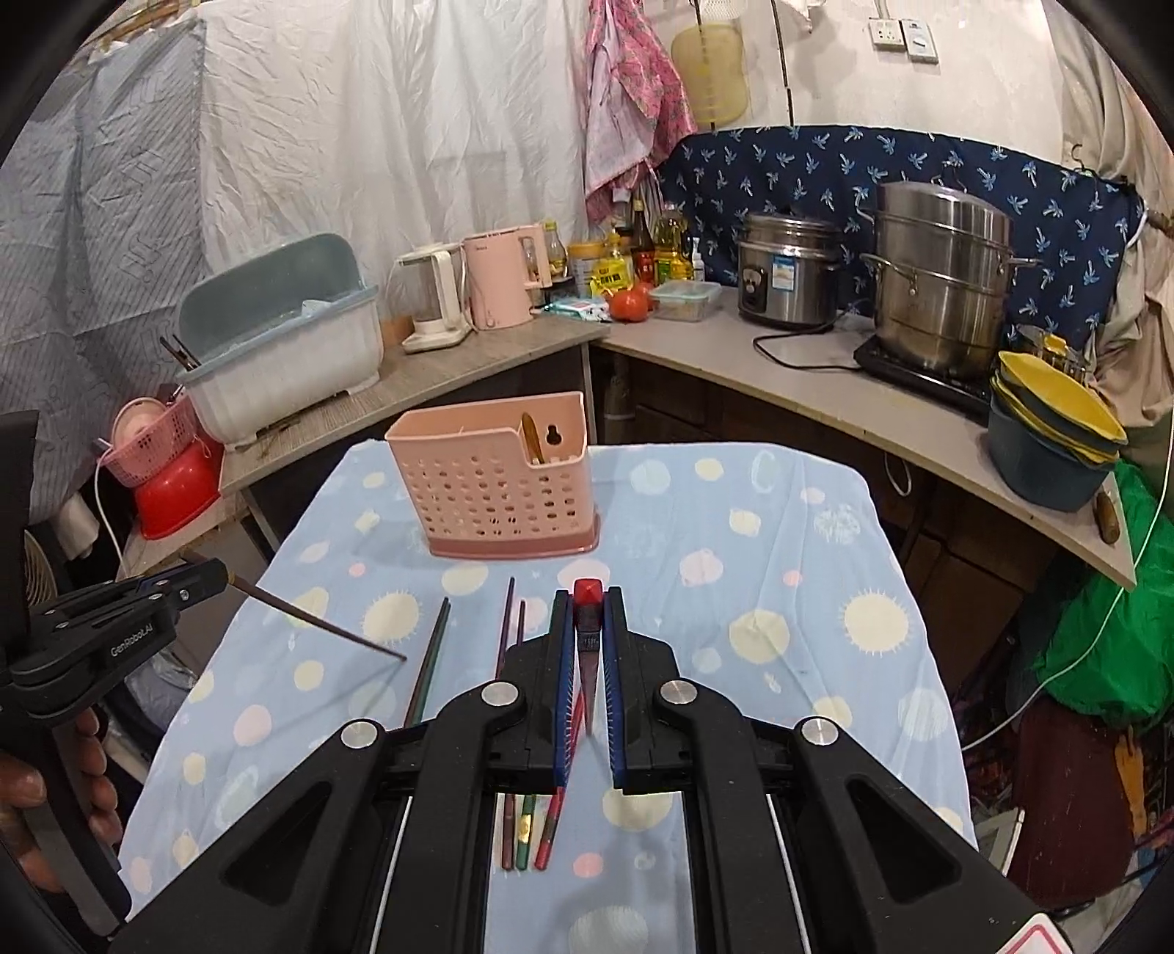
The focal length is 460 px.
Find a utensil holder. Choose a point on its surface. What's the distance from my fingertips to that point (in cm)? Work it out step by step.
Where the fingertips would meet: at (594, 619), depth ≈ 12.9 cm
Utensil holder: at (483, 501), depth ≈ 42.7 cm
Forward = object depth - fingertip depth = 42.7 - 12.9 = 29.8 cm
Right of the fingertips ≈ -10.4 cm
Down from the fingertips ≈ -2.9 cm
Distance = sqrt(forward^2 + right^2 + down^2) = sqrt(29.8^2 + (-10.4)^2 + (-2.9)^2) = 31.7 cm
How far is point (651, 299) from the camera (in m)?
1.01
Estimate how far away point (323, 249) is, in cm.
70.3
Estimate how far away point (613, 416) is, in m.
1.15
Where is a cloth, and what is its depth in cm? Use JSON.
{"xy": [637, 107], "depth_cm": 98.6}
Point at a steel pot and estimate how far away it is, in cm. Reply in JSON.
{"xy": [789, 260], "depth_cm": 81.0}
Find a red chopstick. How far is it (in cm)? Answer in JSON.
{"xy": [548, 829], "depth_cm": 23.8}
